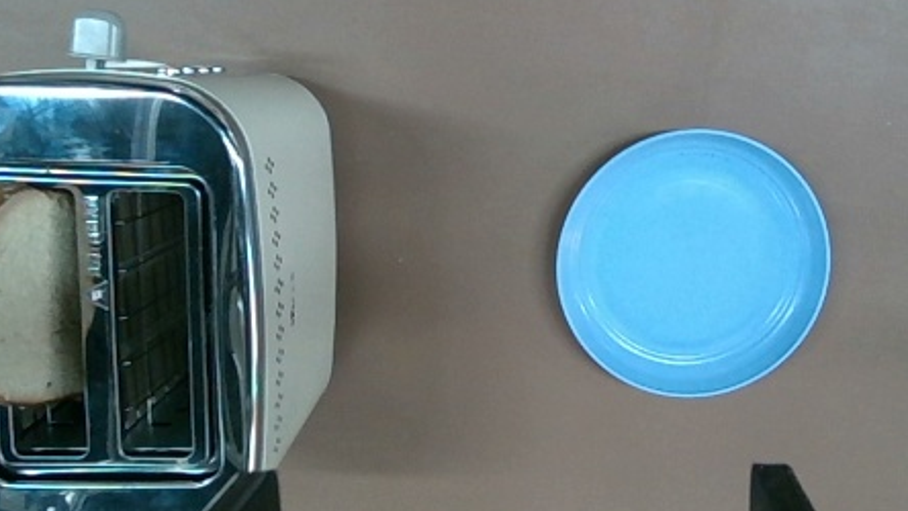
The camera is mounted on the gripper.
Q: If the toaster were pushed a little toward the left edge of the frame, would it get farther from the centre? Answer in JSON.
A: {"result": "yes"}
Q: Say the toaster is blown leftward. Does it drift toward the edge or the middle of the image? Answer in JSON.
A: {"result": "the edge"}
